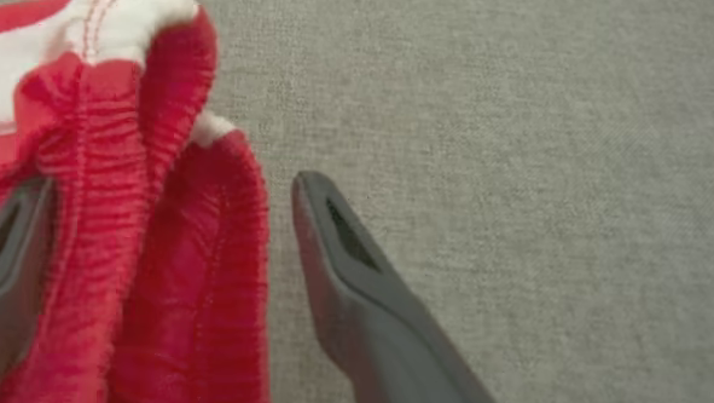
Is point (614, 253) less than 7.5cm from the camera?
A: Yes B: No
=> B
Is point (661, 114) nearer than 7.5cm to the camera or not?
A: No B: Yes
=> A
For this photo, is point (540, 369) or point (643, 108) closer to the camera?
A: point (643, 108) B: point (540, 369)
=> B
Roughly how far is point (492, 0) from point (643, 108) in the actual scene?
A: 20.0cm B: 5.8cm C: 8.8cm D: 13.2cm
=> B
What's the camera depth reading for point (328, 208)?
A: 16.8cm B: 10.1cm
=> B
